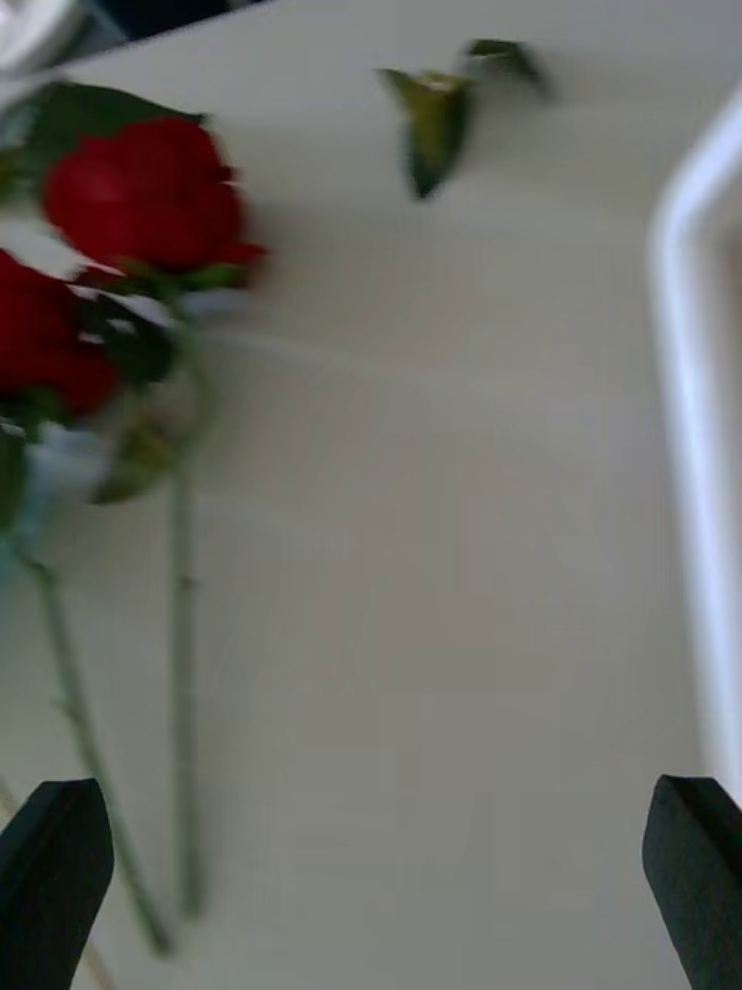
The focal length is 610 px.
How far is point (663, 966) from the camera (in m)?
0.203
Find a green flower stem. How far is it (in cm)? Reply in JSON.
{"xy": [47, 585], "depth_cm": 30.5}
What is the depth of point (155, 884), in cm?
26.0
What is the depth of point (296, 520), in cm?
27.2
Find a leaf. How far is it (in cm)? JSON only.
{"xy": [62, 115], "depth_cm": 31.0}
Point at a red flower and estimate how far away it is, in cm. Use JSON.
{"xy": [169, 194], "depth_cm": 25.1}
